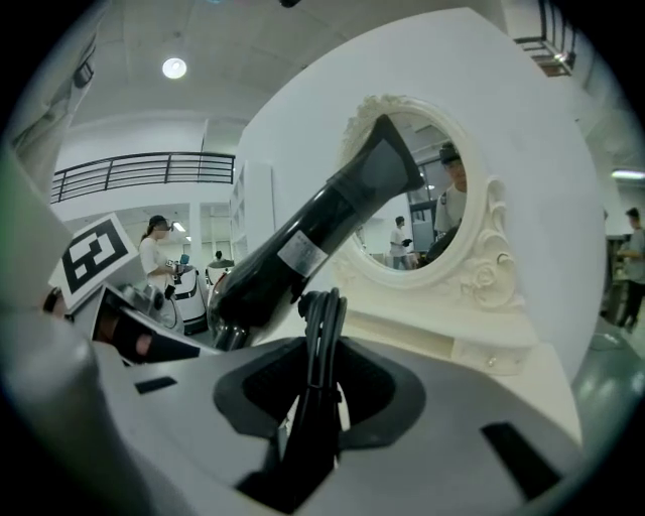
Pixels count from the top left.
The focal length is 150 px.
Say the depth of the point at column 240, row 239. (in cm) 136.7 cm.
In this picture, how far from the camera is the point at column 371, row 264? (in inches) 21.0 in.
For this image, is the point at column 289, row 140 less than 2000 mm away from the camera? Yes.
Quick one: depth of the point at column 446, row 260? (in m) 0.330 m.
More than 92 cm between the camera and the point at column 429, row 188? No.
